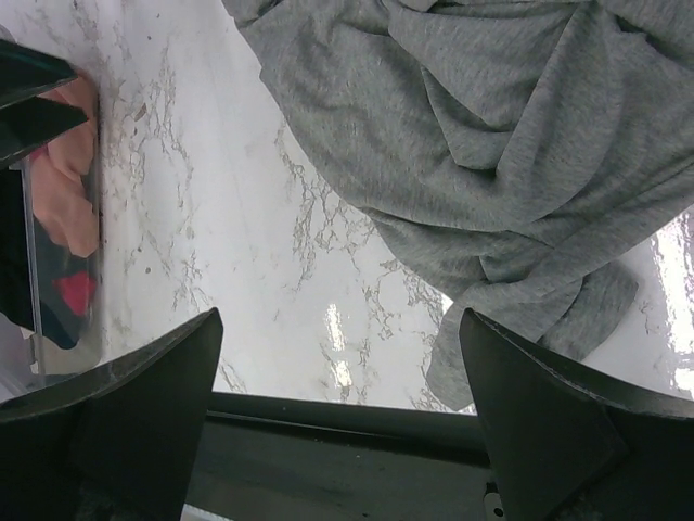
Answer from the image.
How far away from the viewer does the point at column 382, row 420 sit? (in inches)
13 inches
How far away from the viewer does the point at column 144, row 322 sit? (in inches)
20 inches
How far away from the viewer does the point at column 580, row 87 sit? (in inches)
7 inches
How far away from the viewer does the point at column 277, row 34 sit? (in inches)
11 inches
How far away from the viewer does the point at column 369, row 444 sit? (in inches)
14 inches
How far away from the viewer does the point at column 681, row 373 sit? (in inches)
9 inches
